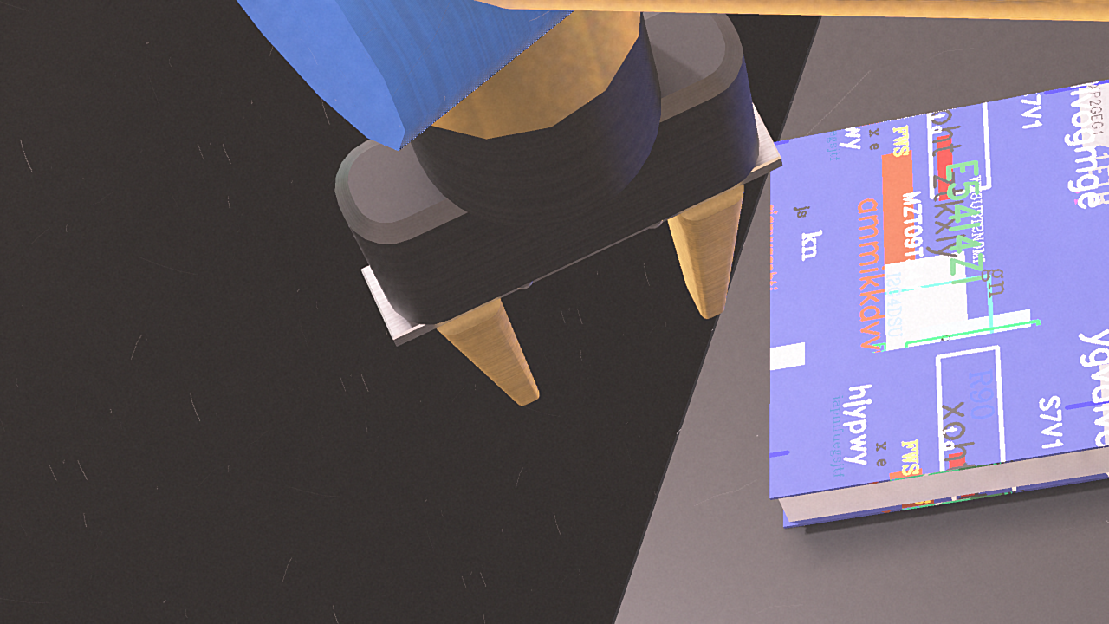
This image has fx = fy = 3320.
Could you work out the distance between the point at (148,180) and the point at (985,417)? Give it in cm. 52.3 cm
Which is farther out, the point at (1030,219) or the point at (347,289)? The point at (347,289)
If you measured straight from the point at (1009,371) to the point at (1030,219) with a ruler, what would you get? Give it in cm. 6.1 cm
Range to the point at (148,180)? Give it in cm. 144.2 cm
